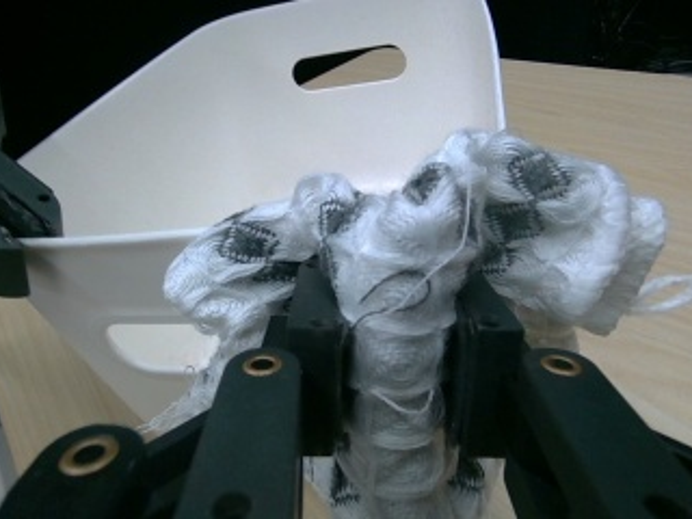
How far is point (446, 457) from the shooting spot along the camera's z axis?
8.6cm

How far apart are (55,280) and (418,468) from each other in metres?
0.118

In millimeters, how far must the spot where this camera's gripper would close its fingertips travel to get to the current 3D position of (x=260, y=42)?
274

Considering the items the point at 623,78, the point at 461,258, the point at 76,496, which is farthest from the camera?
the point at 623,78

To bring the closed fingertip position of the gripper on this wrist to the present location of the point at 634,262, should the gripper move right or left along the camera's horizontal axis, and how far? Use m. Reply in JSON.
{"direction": "right", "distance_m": 0.047}

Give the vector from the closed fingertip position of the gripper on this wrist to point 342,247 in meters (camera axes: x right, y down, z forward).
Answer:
(-0.008, -0.008, -0.032)

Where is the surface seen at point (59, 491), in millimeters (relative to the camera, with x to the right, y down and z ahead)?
(-31, 25, 51)

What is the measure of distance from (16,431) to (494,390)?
297mm

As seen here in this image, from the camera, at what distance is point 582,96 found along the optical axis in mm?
452

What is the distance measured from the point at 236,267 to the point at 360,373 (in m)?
0.032

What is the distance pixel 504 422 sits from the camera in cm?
7.4

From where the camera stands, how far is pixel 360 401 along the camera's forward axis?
82mm

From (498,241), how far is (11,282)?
121 mm

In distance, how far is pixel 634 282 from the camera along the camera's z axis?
0.091 m

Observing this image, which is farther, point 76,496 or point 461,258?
point 461,258

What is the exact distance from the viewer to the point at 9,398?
0.287 m

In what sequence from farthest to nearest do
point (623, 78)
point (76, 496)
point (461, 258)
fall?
point (623, 78)
point (461, 258)
point (76, 496)

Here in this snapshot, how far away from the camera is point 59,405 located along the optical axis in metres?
0.275

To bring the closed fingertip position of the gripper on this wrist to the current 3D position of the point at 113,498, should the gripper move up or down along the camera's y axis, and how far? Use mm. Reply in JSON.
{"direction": "down", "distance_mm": 20}

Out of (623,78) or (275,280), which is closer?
(275,280)

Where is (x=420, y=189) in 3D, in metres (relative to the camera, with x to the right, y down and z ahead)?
(0.013, -0.012, 0.080)

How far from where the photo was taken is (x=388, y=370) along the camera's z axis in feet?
0.259

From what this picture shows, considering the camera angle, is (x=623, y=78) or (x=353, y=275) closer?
(x=353, y=275)

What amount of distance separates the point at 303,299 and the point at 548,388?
0.129ft

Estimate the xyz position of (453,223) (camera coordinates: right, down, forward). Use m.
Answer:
(0.017, -0.006, 0.076)

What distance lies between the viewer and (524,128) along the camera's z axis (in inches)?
16.67

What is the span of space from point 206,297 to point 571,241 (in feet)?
0.234
